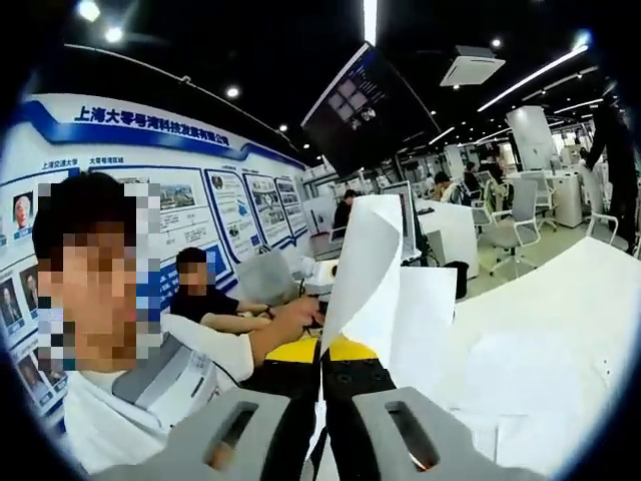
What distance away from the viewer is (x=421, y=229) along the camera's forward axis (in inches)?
31.88

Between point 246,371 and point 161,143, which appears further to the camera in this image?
point 161,143

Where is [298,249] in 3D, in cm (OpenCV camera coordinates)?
(-39.2, 10.9, 376.6)

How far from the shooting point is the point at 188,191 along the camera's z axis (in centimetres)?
151.3

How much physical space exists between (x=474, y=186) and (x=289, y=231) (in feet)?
11.99

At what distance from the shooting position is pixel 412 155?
15.159 feet

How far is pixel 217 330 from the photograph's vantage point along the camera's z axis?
80.7cm

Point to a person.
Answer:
(120, 331)

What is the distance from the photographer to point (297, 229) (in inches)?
156.81

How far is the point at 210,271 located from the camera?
1.59 meters

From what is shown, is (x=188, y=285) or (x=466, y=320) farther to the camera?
(x=188, y=285)

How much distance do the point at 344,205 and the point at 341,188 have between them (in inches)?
45.69

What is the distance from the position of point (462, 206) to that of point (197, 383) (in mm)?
2218

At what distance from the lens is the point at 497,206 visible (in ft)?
6.33

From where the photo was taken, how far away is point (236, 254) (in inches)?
79.79

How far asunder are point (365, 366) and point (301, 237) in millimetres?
4003

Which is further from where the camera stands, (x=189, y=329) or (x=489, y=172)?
(x=489, y=172)

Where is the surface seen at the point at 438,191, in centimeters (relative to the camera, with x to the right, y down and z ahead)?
(197.9, -86.2, 309.4)

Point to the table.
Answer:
[591, 291]
